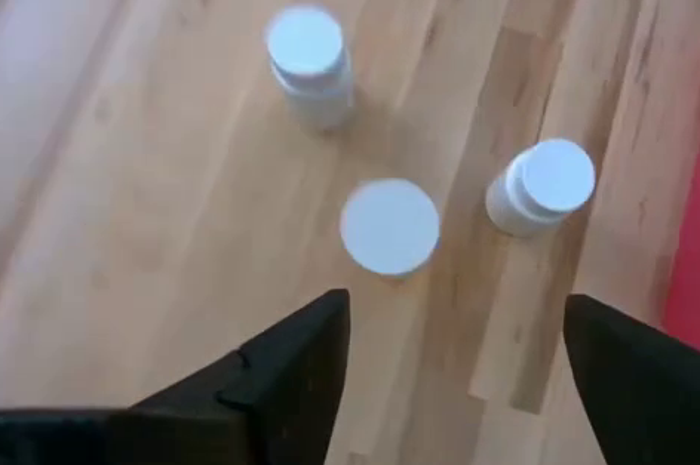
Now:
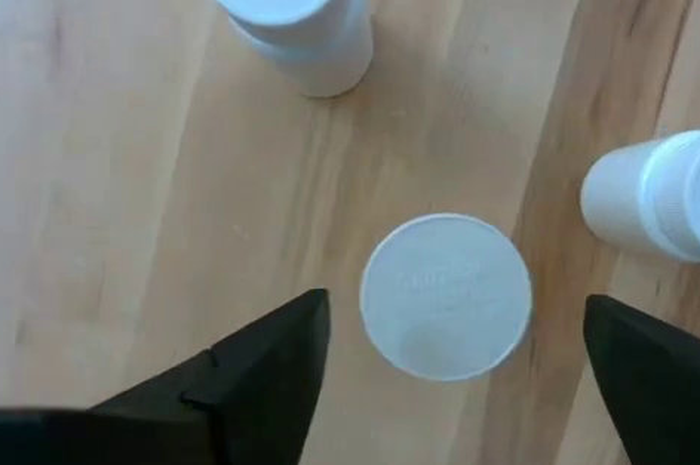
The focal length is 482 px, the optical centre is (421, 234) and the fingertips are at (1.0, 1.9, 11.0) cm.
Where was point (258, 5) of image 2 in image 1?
[293, 60]
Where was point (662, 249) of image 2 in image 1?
[525, 217]
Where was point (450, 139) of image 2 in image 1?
[401, 163]
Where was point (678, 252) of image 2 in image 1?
[531, 213]
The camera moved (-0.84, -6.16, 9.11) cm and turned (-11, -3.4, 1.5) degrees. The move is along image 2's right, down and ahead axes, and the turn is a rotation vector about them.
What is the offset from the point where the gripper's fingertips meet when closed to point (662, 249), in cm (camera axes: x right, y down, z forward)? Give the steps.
Same point in image 1: (525, 217)
Lens distortion: small
Without the rotation = (525, 217) rotated by (11, 3.4, -1.5) degrees = (557, 118)
Shift in y = 118 - 249 = -131 px
Pixels from centre = 118 - 234 = -116 px
Depth = (focal length × move down - pixels from centre × move ahead) / shift = (482 × (-6.16) - (-116) × 9.11) / (-131) = (-2969.12 - (-1056.76)) / (-131) = -1912.36 / (-131) = 14.6 cm
Right of the camera = (x - centre x) × depth / focal length = (662 - 421) × 14.6 / 482 = 7.3 cm
Down from the camera = (y - centre y) × depth / focal length = (249 - 234) × 14.6 / 482 = 0.5 cm
Offset = (right, down, depth) - fingertips = (7.3, 0.5, 14.6) - (1.0, 1.9, 11.0) = (6.3, -1.4, 3.6) cm
Would the fingertips close on that exact spot? no
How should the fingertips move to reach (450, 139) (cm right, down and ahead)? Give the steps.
Same point in image 1: (401, 163)
Lens distortion: small
Without the rotation = (401, 163) rotated by (11, 3.4, -1.5) degrees = (426, 65)
Shift in y = 65 - 139 = -74 px
Pixels from centre = 65 - 234 = -169 px
Depth = (focal length × move down - pixels from centre × move ahead) / shift = (482 × (-6.16) - (-169) × 9.11) / (-74) = (-2969.12 - (-1539.59)) / (-74) = -1429.53 / (-74) = 19.3 cm
Right of the camera = (x - centre x) × depth / focal length = (450 - 421) × 19.3 / 482 = 1.2 cm
Down from the camera = (y - centre y) × depth / focal length = (139 - 234) × 19.3 / 482 = -3.8 cm
Offset = (right, down, depth) - fingertips = (1.2, -3.8, 19.3) - (1.0, 1.9, 11.0) = (0.2, -5.7, 8.3) cm
Would the fingertips close on that exact spot? no
